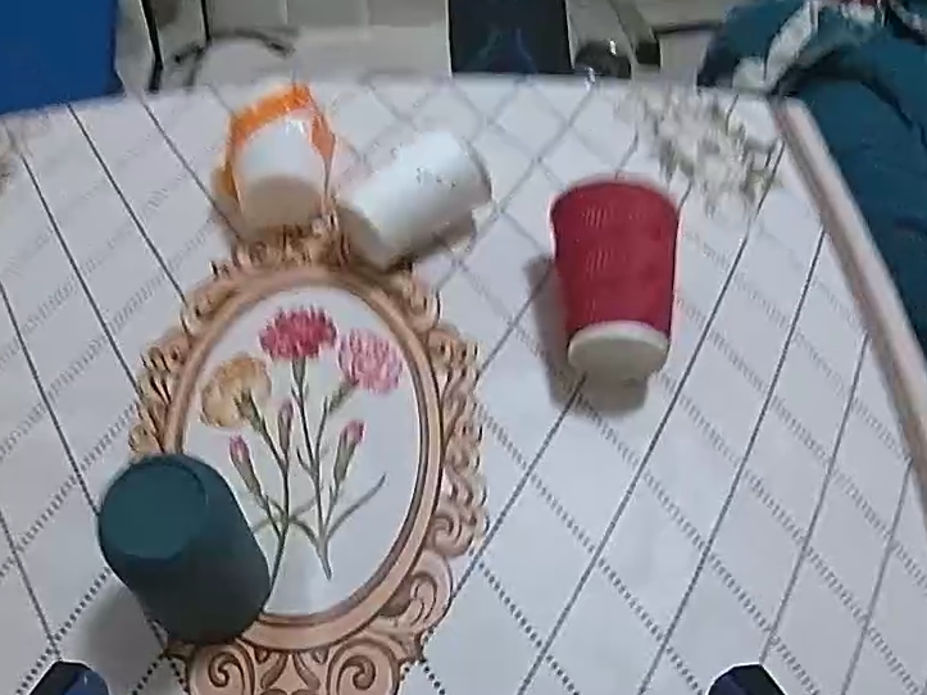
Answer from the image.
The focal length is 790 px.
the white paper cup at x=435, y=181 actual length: 0.104 m
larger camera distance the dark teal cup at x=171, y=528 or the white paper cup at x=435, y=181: the white paper cup
